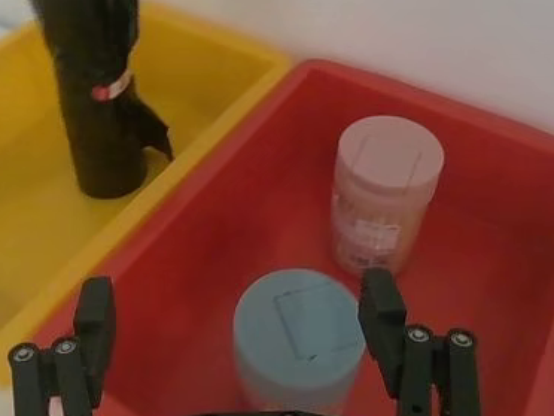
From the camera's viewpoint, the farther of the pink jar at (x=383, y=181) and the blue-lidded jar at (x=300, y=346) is the pink jar.
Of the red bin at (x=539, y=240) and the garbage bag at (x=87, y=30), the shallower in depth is the garbage bag.
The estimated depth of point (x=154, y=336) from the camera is 12 inches.
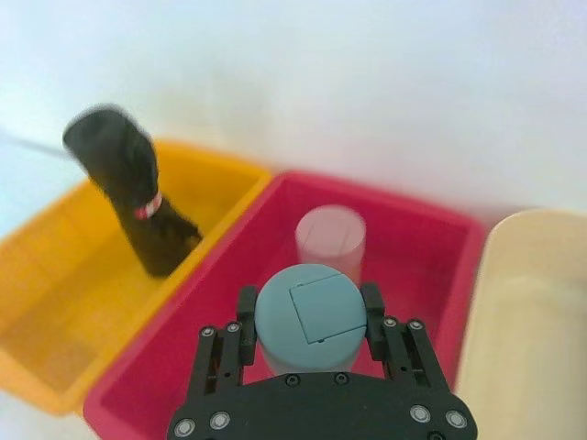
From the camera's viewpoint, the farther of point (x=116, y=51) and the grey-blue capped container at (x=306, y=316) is point (x=116, y=51).
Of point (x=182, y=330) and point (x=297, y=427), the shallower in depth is point (x=297, y=427).
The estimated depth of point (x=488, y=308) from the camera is 11 inches.
